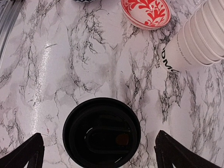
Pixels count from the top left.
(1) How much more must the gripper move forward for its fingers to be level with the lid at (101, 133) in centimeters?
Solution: 2.6 centimetres
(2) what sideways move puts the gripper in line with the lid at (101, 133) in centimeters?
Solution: right: 0.2 centimetres
